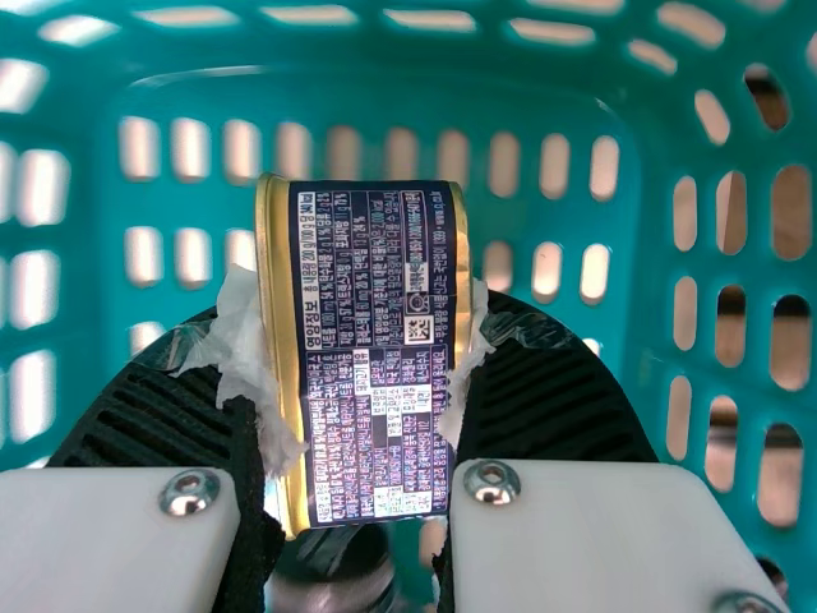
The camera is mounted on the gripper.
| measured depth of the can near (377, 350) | 11 centimetres |
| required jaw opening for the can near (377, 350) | 4 centimetres |
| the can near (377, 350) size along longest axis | 8 centimetres |
